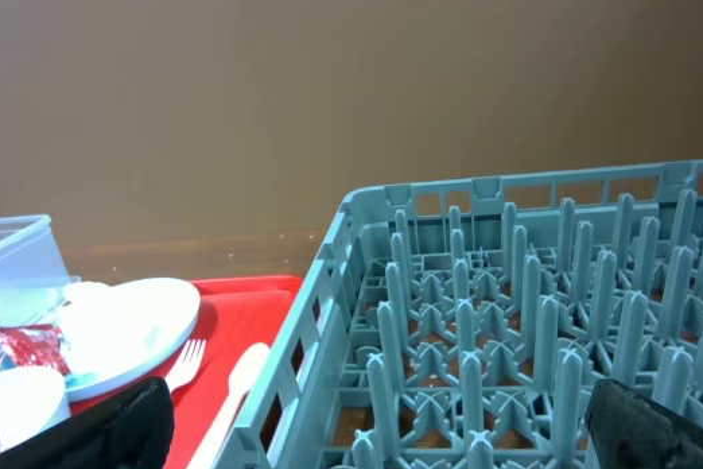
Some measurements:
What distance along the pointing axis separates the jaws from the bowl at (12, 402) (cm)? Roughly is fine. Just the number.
18
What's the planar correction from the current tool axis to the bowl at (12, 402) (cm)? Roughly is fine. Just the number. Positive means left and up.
(29, -19)
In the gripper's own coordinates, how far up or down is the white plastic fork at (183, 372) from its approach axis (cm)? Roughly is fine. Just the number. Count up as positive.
-19
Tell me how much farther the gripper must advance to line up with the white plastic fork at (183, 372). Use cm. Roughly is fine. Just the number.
23
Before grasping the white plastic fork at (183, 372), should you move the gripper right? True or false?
false
